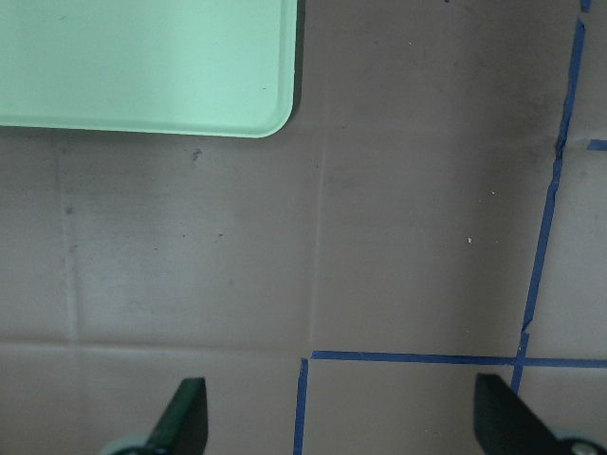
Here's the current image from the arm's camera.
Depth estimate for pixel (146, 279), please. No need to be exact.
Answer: 18 in
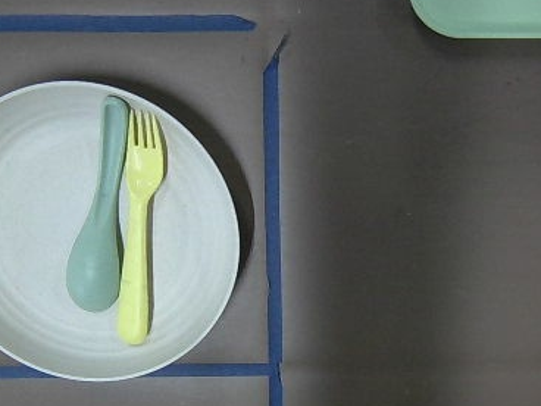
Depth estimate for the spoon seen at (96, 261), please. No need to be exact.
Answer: 19 in
